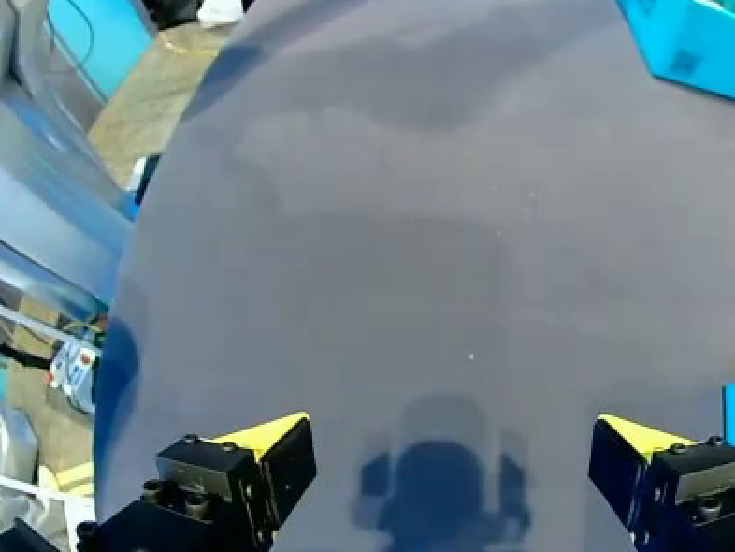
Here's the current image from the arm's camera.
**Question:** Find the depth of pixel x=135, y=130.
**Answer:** ~173.5 centimetres

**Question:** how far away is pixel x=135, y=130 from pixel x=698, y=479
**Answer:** ~229.3 centimetres

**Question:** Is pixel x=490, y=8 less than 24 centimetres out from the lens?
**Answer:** No

